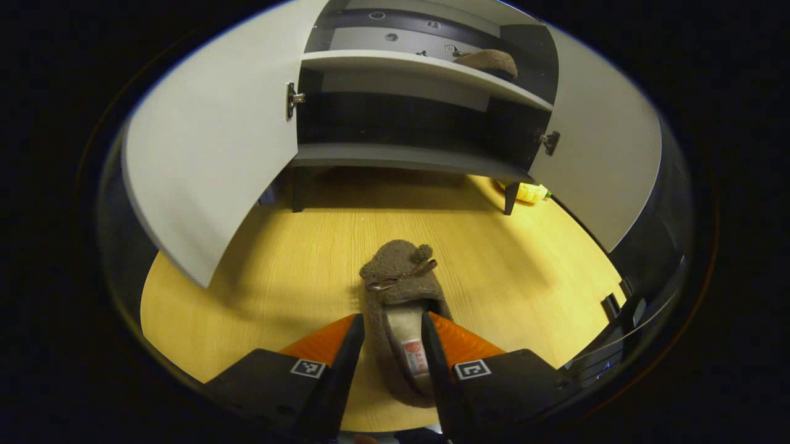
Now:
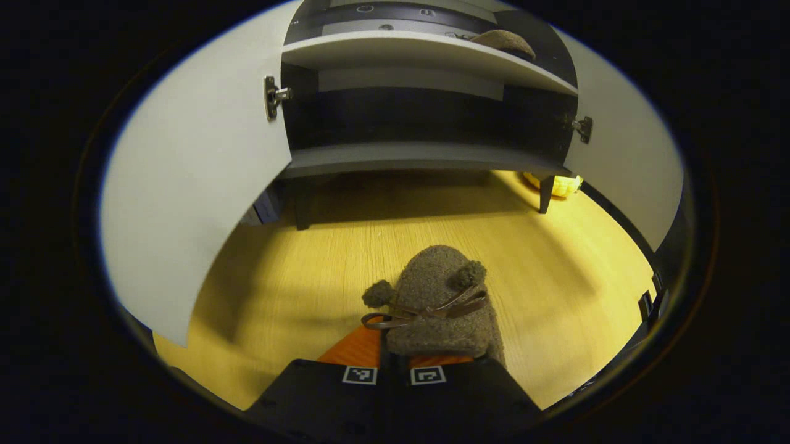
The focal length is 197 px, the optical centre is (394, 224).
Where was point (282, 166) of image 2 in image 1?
[290, 157]
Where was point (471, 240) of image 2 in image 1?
[438, 231]
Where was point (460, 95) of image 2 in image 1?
[449, 105]
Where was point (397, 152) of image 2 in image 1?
[384, 154]
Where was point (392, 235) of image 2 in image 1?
[373, 222]
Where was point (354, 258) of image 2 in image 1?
[340, 237]
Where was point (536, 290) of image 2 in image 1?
[492, 275]
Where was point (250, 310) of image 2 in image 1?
[247, 277]
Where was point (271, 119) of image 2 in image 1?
[288, 119]
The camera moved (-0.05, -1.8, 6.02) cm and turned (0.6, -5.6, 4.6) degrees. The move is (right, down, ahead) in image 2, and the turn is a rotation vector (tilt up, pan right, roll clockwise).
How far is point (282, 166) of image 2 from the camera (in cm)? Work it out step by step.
In image 1: (290, 157)
Lens distortion: too large to triangulate
Estimated depth ≈ 19.3 cm
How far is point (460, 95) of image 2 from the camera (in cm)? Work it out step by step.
In image 1: (449, 105)
Lens distortion: too large to triangulate
Estimated depth ≈ 37.3 cm
